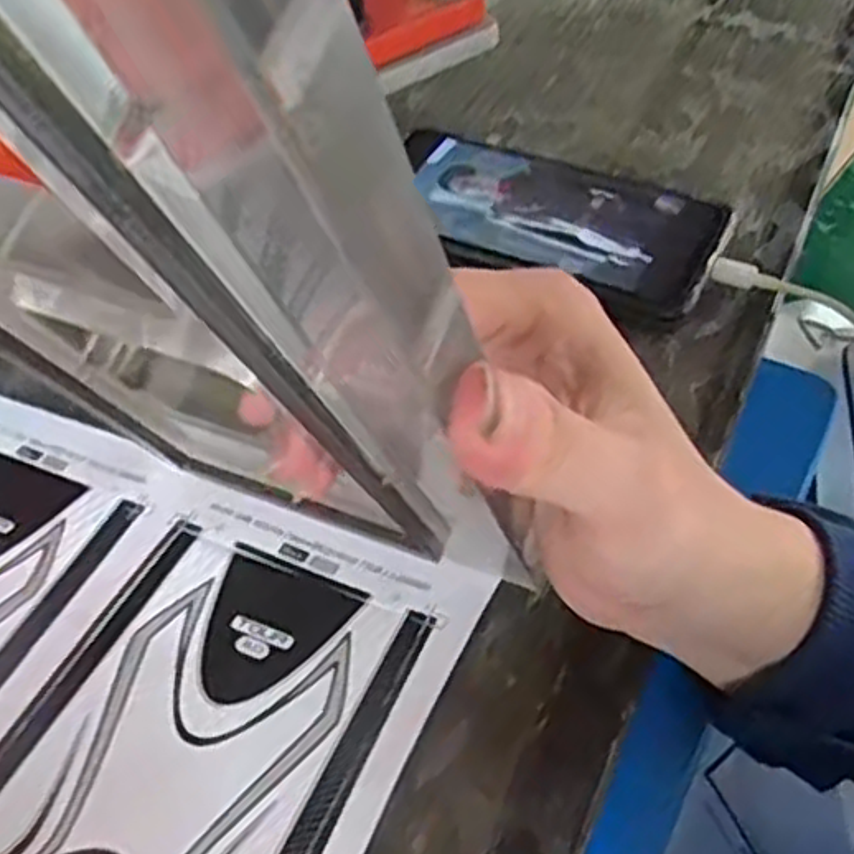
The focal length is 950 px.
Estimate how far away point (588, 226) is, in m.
0.415
